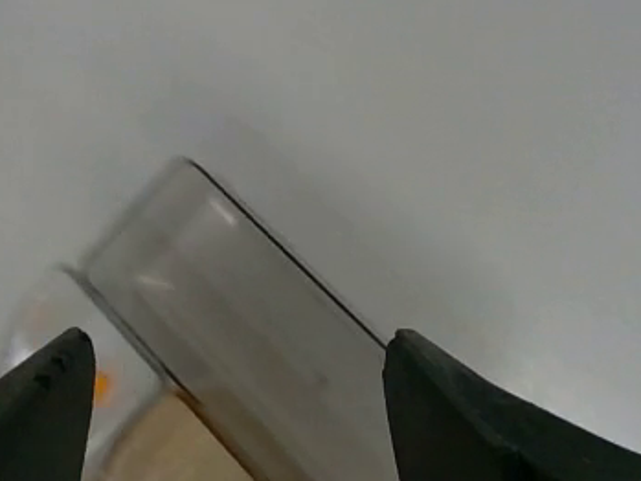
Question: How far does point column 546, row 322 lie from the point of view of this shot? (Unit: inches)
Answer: 14.0

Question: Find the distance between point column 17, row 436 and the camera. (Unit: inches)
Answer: 3.8

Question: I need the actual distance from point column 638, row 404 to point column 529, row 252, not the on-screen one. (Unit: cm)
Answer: 8.4

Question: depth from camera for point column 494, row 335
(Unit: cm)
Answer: 35.8

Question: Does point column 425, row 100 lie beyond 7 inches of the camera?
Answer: Yep.

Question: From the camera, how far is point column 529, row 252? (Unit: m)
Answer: 0.361

